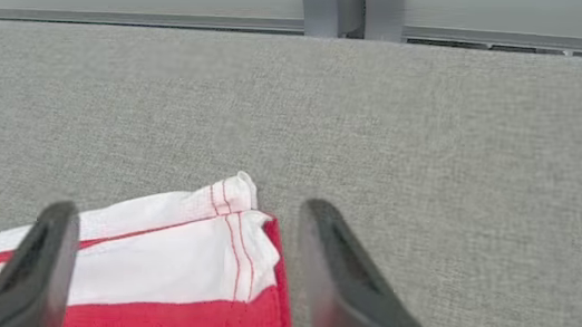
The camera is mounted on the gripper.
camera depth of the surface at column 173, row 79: 29 cm
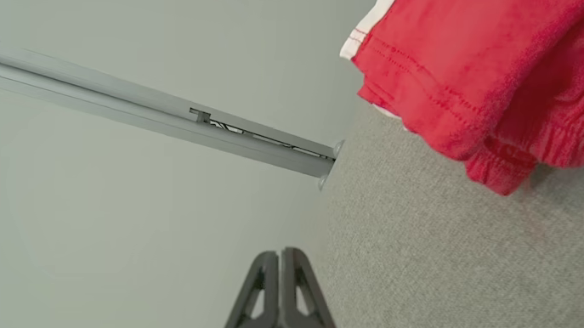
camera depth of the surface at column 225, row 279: 82 cm
